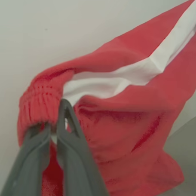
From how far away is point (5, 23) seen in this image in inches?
9.50

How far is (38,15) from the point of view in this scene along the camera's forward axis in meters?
0.273

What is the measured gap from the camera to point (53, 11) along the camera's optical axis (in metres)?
0.289

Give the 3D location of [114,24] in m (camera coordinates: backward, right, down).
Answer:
(-0.402, 0.029, -0.134)

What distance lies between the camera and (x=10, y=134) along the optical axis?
0.303m

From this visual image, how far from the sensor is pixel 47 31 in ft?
0.958

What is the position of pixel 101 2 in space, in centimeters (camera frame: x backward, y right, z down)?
(-35.5, 0.4, -15.7)

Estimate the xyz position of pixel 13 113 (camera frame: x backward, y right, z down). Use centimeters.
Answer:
(-29.4, -12.5, 2.3)

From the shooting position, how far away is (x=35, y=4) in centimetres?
26.4

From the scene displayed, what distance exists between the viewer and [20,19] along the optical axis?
0.831ft

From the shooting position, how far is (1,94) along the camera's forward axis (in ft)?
0.877

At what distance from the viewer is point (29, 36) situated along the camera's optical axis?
0.897 ft
